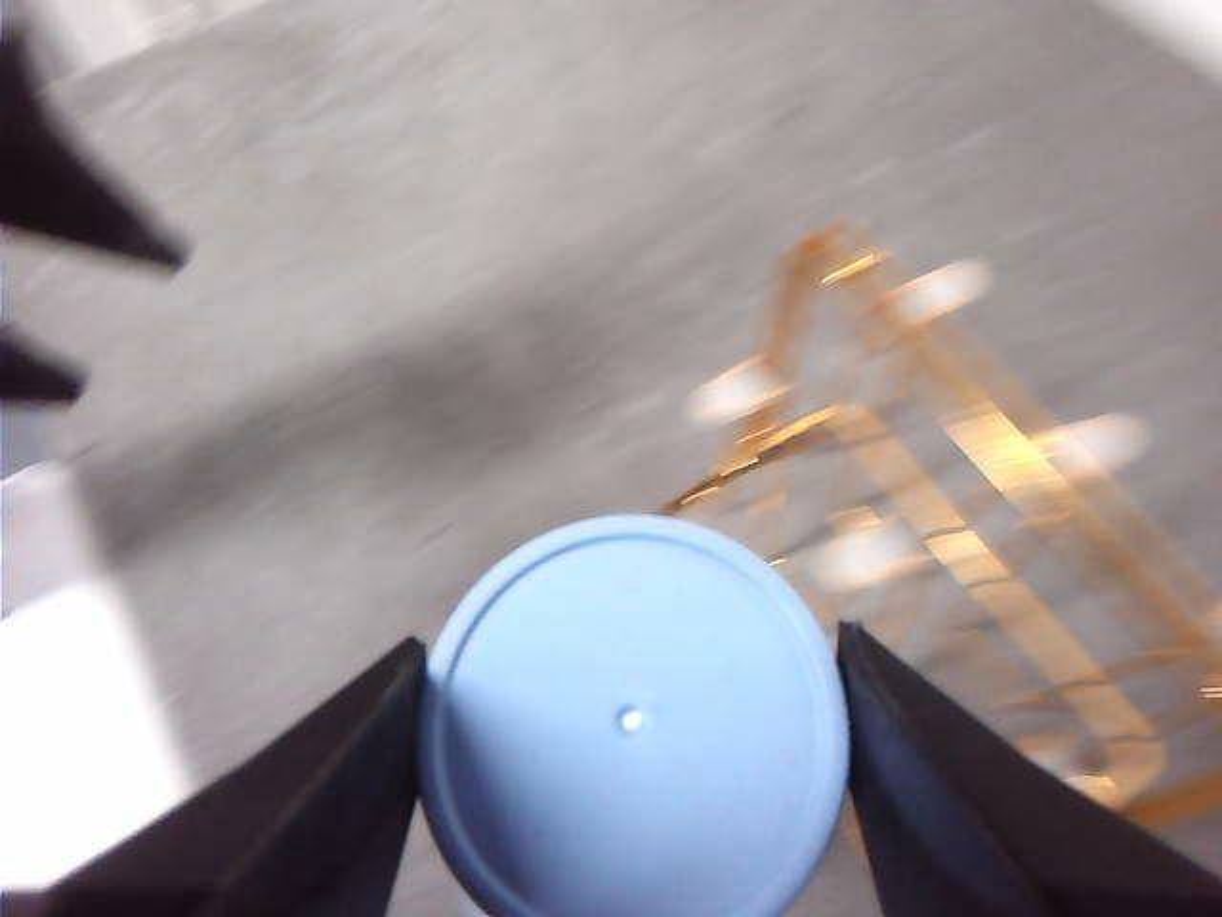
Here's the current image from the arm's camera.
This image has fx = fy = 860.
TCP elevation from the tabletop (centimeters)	29
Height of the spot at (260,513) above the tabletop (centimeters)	0
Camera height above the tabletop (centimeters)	41
